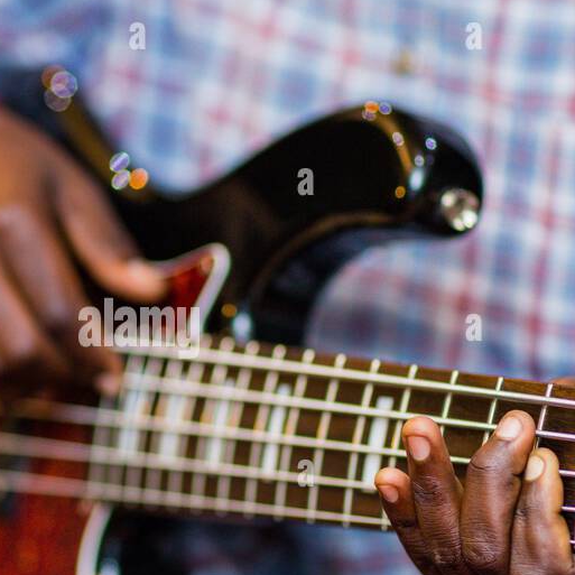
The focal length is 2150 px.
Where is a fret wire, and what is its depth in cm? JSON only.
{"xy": [239, 423], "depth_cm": 73.8}
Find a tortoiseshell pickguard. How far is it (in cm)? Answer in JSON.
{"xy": [47, 554], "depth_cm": 81.3}
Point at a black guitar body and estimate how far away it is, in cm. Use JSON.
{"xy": [253, 302], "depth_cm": 76.3}
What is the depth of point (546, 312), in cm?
76.1
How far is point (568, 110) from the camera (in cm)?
76.1
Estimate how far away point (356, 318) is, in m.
0.81
